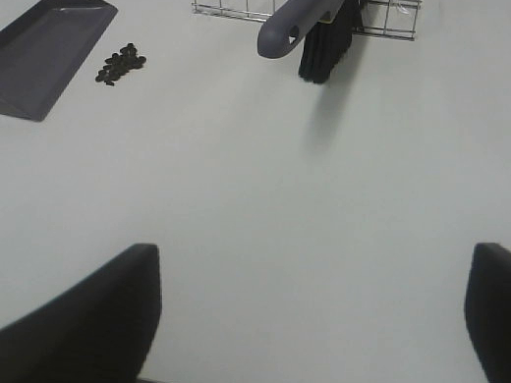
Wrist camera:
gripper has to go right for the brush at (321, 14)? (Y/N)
Y
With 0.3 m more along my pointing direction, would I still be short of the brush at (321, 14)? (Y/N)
Y
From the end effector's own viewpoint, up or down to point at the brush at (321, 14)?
up
